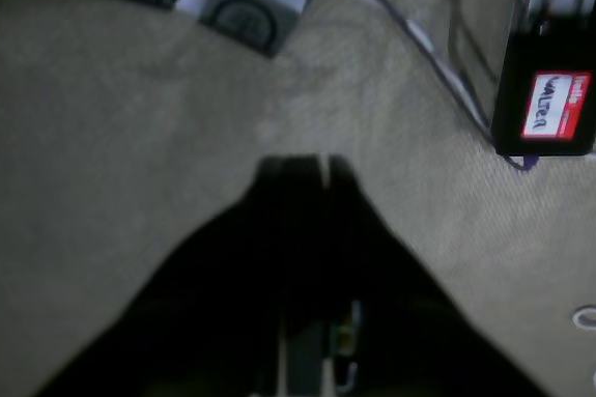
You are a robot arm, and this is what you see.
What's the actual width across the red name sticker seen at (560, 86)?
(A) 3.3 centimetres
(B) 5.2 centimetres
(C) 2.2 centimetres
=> B
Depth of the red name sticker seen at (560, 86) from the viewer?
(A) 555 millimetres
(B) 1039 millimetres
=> A
